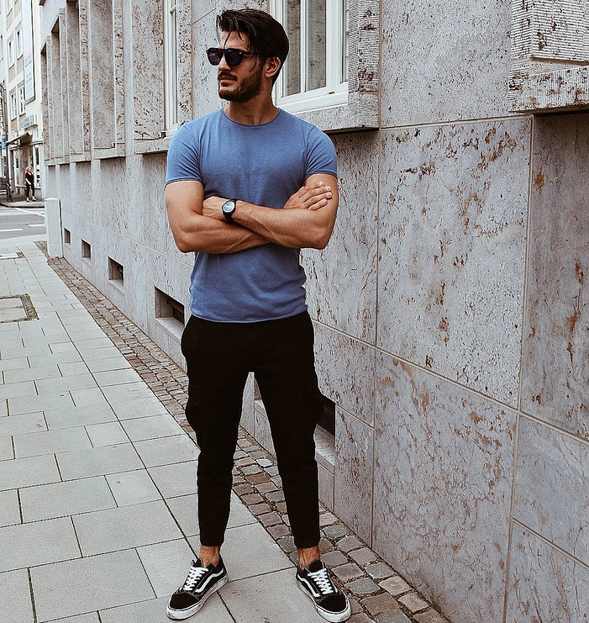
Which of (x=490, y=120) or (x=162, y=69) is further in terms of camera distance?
(x=162, y=69)

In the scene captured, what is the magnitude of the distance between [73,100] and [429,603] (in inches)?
514

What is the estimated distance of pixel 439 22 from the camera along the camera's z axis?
10.2ft

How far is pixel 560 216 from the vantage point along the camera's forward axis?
2490 mm

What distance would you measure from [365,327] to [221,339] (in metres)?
0.87

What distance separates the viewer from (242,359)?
10.6 feet

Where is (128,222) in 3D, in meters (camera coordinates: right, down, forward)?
(-1.98, -1.06, 9.47)

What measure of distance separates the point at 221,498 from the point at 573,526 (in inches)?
60.3

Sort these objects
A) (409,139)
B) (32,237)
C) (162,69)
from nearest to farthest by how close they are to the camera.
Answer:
1. (409,139)
2. (162,69)
3. (32,237)

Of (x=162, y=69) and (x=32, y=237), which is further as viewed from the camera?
(x=32, y=237)

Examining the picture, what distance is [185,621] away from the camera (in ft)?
10.8

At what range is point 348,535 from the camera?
13.2 ft

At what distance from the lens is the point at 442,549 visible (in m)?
3.28

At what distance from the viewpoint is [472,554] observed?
121 inches

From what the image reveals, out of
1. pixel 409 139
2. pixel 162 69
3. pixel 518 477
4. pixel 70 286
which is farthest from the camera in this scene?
pixel 70 286

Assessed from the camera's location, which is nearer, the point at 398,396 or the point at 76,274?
the point at 398,396

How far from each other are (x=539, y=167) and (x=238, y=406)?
1.58 metres

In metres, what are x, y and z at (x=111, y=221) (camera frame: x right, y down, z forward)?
(-2.45, -1.21, 10.62)

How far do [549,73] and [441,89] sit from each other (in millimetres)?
858

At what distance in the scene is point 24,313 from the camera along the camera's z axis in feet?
33.1

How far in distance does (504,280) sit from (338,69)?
2.03m

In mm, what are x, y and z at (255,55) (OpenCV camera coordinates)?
(-149, -990, 3066)

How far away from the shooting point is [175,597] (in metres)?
3.36
